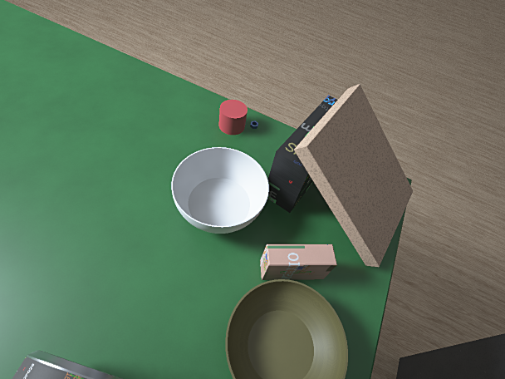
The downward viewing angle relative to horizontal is 55°.
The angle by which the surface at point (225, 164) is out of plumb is 25°.
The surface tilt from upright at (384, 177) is 51°.
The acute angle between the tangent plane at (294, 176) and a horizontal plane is 90°.
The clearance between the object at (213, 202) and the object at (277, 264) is 27mm.
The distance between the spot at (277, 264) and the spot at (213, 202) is 104mm.
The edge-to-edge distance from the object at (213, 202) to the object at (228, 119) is 61mm.
